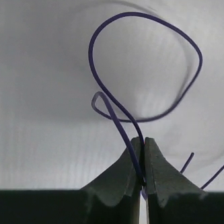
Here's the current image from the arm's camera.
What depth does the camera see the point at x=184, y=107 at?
16.4 centimeters

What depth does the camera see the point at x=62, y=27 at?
13.7 centimeters

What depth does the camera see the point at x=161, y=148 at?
17.7 centimeters

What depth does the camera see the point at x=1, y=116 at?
15.7 centimeters

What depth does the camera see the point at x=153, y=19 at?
13.9 centimeters

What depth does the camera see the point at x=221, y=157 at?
18.6 centimeters

